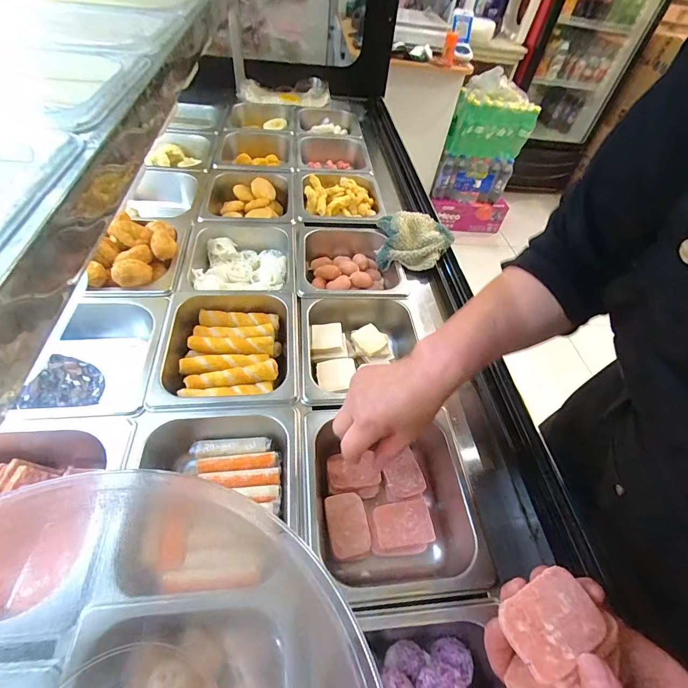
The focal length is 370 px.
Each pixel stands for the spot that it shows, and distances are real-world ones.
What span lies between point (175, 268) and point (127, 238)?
0.08m

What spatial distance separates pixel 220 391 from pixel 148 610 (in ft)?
0.69

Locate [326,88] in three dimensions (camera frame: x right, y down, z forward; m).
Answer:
(-0.045, -0.659, 0.944)

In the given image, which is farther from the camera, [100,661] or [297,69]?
[297,69]

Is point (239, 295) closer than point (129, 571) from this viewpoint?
No

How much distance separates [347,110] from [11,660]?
43.47 inches

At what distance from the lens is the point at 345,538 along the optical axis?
0.35 meters

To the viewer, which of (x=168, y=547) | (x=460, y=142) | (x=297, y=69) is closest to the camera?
(x=168, y=547)

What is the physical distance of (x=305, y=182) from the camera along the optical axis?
685mm

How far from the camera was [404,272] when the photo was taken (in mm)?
552

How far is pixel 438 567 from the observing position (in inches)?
13.84

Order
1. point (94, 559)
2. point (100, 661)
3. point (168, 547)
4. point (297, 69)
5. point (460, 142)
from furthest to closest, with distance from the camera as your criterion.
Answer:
point (460, 142) > point (297, 69) > point (168, 547) > point (94, 559) > point (100, 661)

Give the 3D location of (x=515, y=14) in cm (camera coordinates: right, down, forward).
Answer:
(86.5, -166.0, 185.1)

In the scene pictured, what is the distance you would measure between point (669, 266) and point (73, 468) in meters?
0.52

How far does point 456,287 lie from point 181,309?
0.41 m

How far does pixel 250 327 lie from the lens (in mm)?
476

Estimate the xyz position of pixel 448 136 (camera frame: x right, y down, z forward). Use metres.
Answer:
(0.499, -0.989, 1.749)

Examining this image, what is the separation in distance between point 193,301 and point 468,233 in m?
1.85

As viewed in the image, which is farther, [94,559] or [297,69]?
[297,69]

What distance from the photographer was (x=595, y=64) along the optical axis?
79.09 inches

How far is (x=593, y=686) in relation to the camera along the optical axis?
195 millimetres

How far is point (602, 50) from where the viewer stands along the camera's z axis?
1993 mm

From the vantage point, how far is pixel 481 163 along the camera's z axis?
1795mm
